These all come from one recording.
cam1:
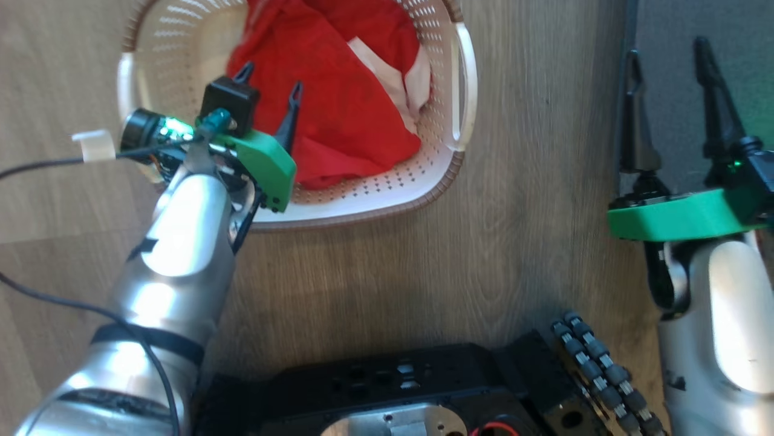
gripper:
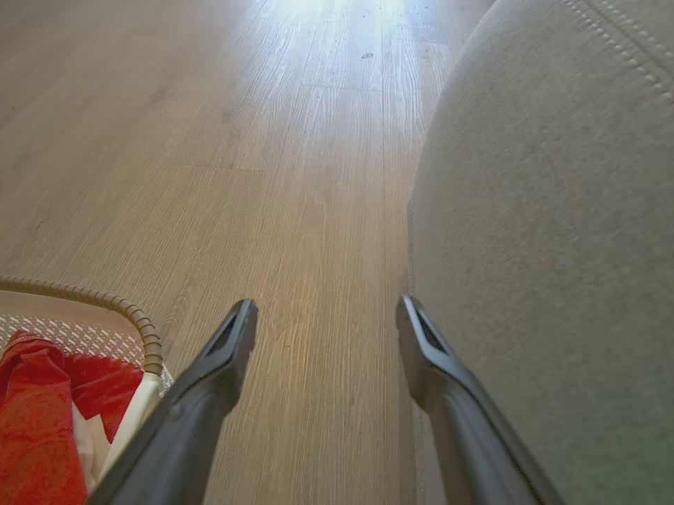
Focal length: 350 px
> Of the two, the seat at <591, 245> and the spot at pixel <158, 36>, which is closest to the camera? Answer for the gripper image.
The seat at <591, 245> is closer to the camera.
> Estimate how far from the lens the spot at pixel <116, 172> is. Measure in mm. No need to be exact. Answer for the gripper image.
Its depth is about 569 mm.
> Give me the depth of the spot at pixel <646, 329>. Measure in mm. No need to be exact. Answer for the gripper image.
93 mm, roughly.
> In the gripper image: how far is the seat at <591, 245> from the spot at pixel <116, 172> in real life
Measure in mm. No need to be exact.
Estimated: 656 mm.
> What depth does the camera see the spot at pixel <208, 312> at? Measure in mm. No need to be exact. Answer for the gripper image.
Close to 418 mm.
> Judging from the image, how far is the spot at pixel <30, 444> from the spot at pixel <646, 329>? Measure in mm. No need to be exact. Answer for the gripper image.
The distance is about 378 mm.
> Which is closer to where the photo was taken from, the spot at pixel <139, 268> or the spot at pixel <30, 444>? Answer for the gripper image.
The spot at pixel <30, 444> is nearer the lens.
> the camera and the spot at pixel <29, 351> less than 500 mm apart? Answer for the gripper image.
yes
